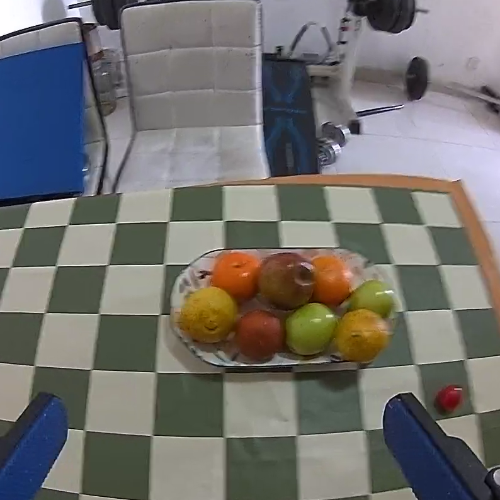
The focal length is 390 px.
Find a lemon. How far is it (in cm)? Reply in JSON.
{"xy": [208, 316], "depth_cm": 40.4}
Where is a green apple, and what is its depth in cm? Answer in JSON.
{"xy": [309, 325], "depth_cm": 40.4}
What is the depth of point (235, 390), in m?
0.425
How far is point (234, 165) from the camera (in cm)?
104.5
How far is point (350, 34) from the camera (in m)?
1.613
